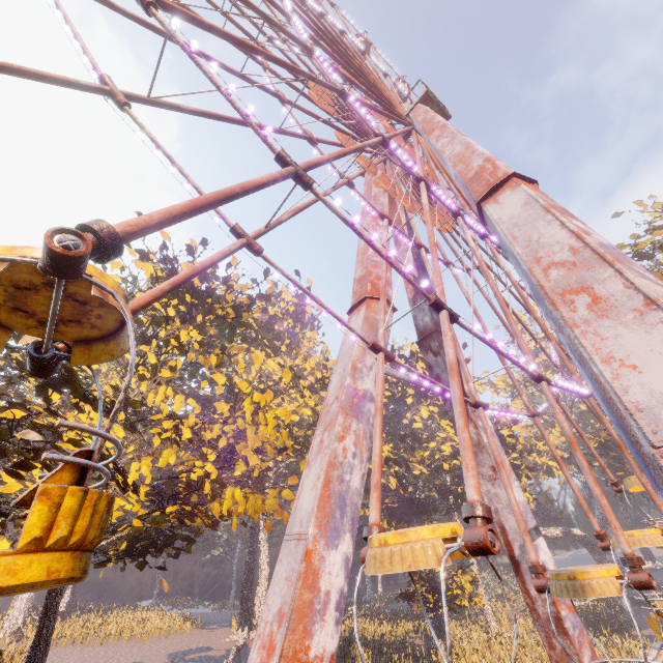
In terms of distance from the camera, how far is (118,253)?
3094mm

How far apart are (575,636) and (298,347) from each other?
36466 mm

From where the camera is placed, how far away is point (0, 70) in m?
5.80

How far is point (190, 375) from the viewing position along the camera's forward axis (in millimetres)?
16328

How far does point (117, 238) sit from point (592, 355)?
5811mm

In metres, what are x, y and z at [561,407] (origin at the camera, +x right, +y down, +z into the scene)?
(11.24, 3.71, 16.17)

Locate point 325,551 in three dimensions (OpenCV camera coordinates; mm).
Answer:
(-121, 4672, 7035)

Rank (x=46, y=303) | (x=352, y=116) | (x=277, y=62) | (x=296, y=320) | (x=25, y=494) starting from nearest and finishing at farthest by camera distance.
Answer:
(x=25, y=494) → (x=46, y=303) → (x=277, y=62) → (x=352, y=116) → (x=296, y=320)

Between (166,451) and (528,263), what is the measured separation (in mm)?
12850

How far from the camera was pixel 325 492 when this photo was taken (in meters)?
7.80

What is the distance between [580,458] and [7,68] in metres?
14.3

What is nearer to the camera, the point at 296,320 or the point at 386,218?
the point at 386,218

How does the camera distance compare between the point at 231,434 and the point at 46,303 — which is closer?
the point at 46,303

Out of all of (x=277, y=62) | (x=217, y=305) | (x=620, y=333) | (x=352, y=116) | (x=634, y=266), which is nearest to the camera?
(x=620, y=333)

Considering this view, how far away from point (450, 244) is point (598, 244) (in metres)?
13.7

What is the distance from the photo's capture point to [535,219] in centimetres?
727

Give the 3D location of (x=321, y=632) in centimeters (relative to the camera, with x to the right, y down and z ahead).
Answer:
(-18, 562, 619)

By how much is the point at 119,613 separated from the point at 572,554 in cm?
8965

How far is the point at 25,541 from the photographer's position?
2.01 m

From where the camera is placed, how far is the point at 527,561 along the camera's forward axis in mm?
12258

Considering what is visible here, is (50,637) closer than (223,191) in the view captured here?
No

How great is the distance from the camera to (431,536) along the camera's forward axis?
14.2 feet

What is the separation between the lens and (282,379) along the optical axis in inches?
1348
